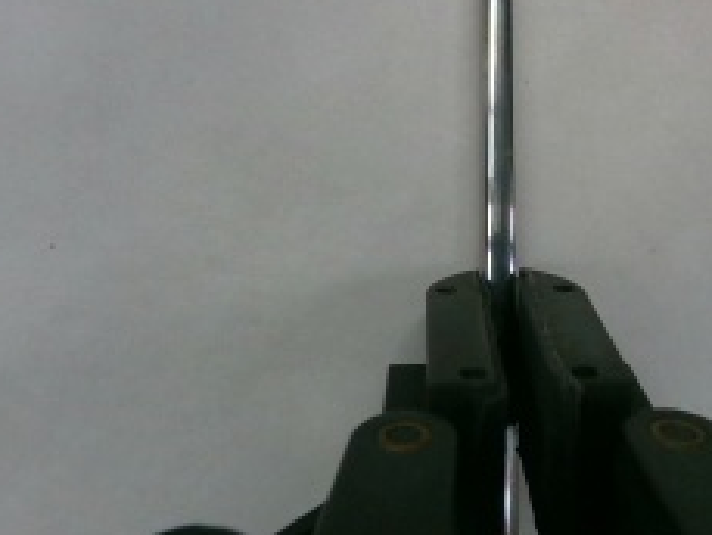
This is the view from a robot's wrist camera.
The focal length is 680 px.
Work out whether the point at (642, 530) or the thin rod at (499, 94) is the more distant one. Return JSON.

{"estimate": "thin rod at (499, 94)"}

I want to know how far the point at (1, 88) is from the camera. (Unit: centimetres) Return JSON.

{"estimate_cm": 11.2}

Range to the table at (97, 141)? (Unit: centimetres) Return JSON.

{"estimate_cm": 11.2}

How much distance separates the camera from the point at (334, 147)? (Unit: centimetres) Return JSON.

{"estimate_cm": 11.0}

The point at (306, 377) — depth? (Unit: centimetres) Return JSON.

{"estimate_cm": 11.2}

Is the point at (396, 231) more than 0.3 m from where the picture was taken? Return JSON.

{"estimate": false}

